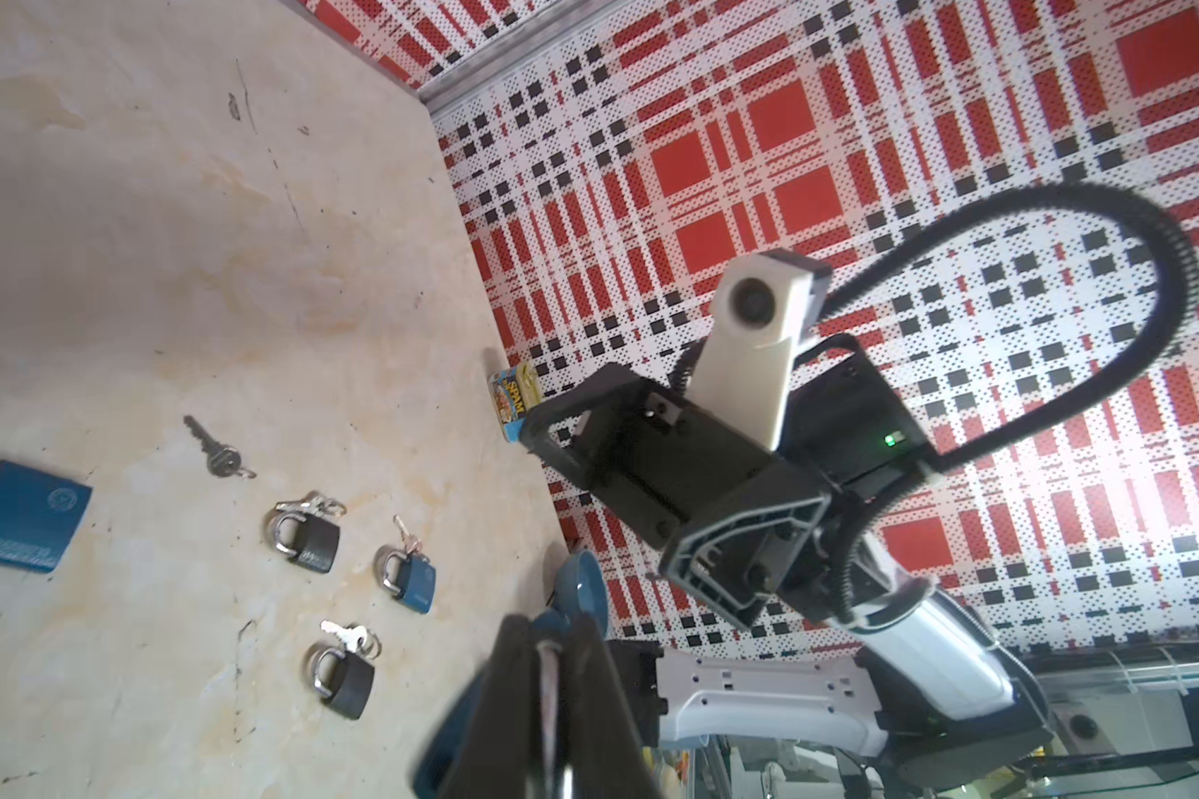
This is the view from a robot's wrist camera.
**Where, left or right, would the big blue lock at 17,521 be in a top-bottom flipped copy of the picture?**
Left.

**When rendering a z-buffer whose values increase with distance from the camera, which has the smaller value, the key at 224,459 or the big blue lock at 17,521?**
The big blue lock.

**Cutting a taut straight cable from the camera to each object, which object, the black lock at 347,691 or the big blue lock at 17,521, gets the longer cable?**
The black lock.

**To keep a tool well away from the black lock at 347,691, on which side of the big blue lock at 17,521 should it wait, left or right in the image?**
Left.

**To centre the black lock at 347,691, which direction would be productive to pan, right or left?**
Left.

